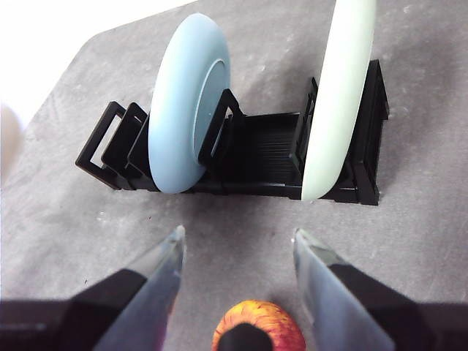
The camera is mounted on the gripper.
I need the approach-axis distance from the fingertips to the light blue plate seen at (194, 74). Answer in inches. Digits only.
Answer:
7.7
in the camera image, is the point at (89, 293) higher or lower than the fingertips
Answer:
lower
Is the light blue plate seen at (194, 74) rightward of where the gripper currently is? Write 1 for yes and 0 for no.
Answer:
0
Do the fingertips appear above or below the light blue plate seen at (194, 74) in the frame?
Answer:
below
